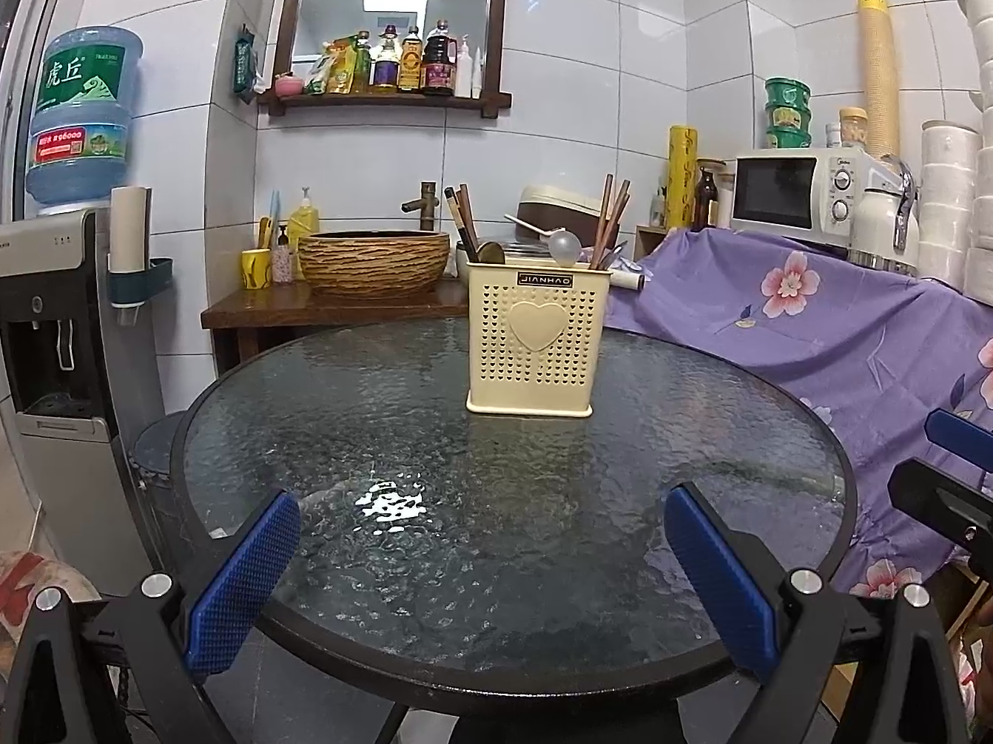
Prompt: To bring the microwave located at (795,192) to the cream perforated utensil holder located at (536,319), should the robot move it toward the left or the right side of the image?
Response: Left.

Prompt: Toward the woven basin located at (342,262): must the microwave located at (795,192) shift left or right in the frame?
Response: Left.

Prompt: Is the woven basin located at (342,262) narrower than 8.7 centimetres or not? (Y/N)
Response: N.

Prompt: To reach where the cream perforated utensil holder located at (536,319) sits, must the microwave located at (795,192) move closer to the camera or farther from the camera?
Response: Closer.

Prompt: Is the gripper opening of 20 centimetres too narrow to fit around the cream perforated utensil holder located at (536,319)? (Y/N)
Response: N.

Prompt: Camera-relative depth: does the cream perforated utensil holder located at (536,319) move closer or farther to get to the woven basin located at (342,262)?
Response: Farther.

